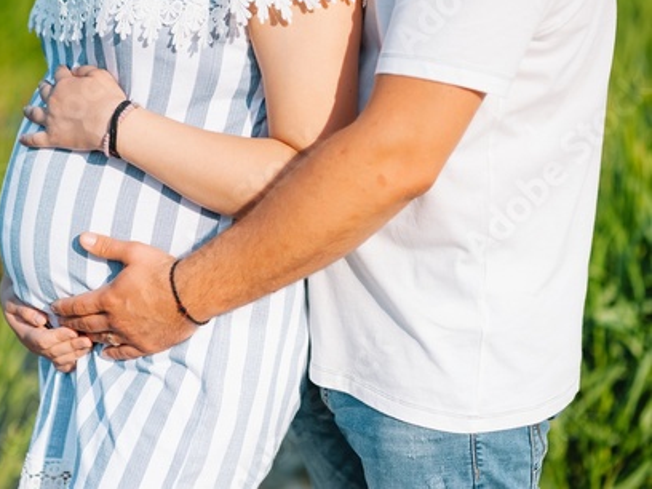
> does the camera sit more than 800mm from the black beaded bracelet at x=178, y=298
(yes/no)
Yes
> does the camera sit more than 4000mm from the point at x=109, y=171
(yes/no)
No
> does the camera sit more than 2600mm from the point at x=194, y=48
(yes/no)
No
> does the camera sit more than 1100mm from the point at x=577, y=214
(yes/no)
Yes
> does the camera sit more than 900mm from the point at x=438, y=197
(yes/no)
Yes
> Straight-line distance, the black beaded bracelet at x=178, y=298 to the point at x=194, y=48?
Approximately 26.0cm.
